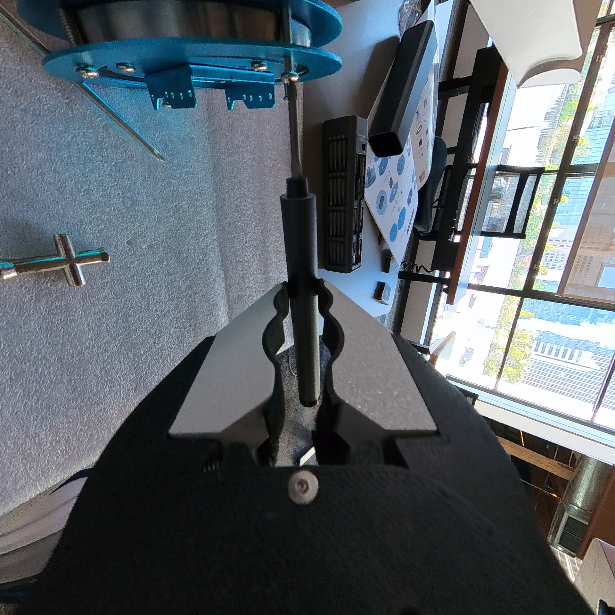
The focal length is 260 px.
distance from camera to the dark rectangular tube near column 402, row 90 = 35.3 centimetres
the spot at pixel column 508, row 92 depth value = 113.3 centimetres
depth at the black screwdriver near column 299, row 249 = 12.6 centimetres
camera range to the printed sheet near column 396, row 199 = 48.5 centimetres
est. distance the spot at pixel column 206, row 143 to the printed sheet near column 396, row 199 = 39.4 centimetres
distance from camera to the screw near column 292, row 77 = 9.7 centimetres
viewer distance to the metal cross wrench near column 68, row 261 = 13.2 centimetres
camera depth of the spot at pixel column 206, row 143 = 18.3 centimetres
